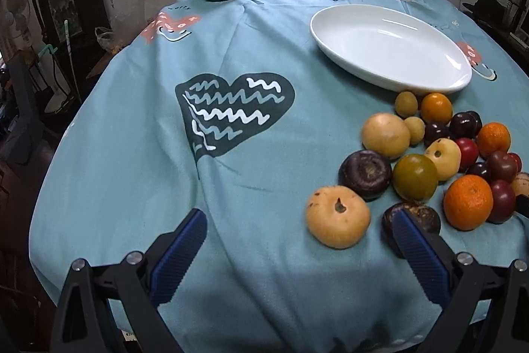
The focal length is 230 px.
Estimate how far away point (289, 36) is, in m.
0.335
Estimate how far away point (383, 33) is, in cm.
35.2
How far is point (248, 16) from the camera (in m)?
0.392
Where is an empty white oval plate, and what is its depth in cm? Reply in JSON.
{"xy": [389, 52], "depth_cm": 31.2}
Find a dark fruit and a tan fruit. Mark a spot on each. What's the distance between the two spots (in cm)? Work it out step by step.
Dark fruit: pixel (426, 217), depth ≈ 13.9 cm
Tan fruit: pixel (338, 217), depth ≈ 14.2 cm
Difference in the image plane ≈ 6.4 cm
Depth difference = 14.2 - 13.9 = 0.3 cm
Straight-line distance = √(difference in the image plane² + depth difference²) = √(6.4² + 0.3²) = 6.4 cm
